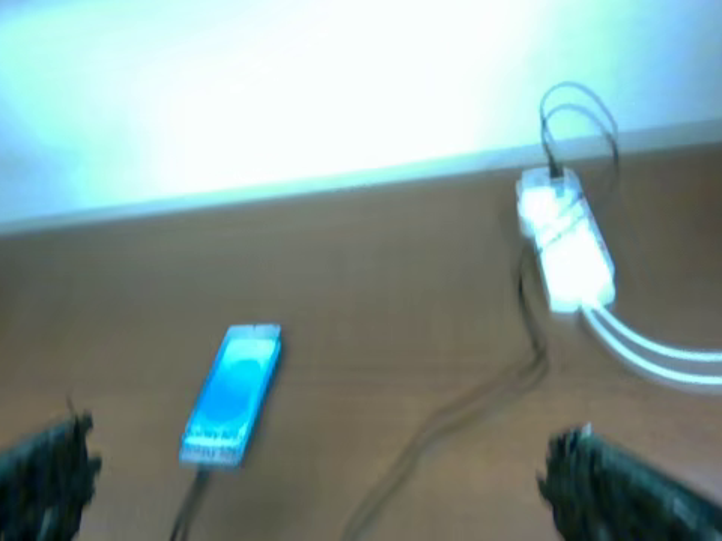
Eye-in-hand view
would 20 inches of forward travel leave the gripper short of the phone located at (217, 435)
(Y/N)
N
Side offset from my fingertips to the phone? Round it.
left 4 inches
